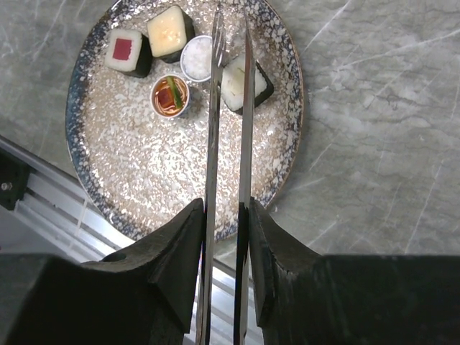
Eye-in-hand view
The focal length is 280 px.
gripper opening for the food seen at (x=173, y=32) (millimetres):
48
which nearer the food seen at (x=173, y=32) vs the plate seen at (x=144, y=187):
food
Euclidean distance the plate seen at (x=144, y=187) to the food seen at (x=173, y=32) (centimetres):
16
